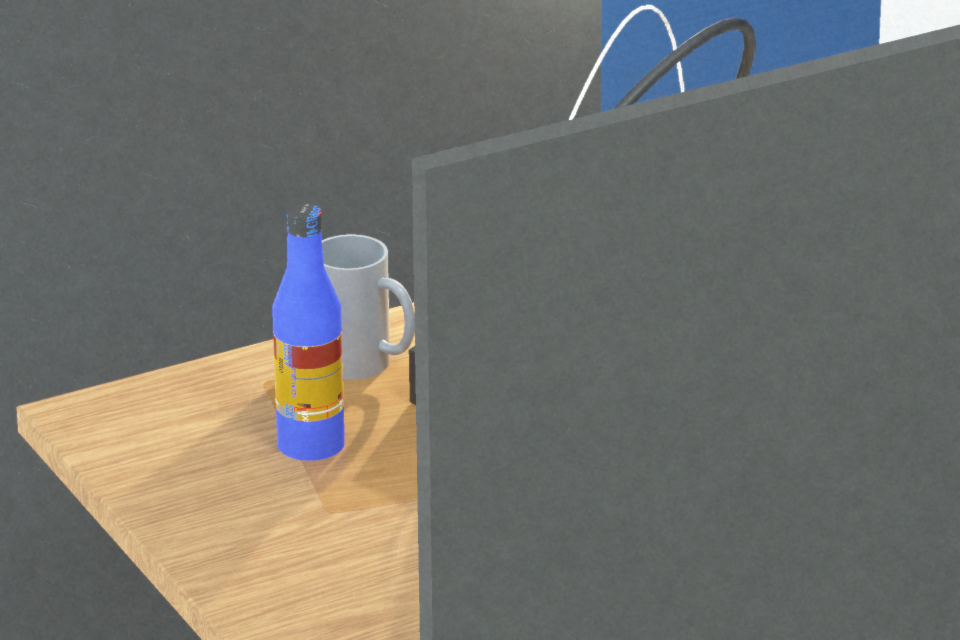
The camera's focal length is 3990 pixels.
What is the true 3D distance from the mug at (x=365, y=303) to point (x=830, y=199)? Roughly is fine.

83 centimetres

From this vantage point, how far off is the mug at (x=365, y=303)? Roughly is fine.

361 centimetres

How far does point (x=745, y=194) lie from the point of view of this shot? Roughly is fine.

282 centimetres

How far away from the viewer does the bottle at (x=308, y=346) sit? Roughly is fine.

346 centimetres

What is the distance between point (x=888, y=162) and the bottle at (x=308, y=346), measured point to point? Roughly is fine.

75 centimetres

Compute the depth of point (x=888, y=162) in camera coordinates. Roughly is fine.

287 centimetres

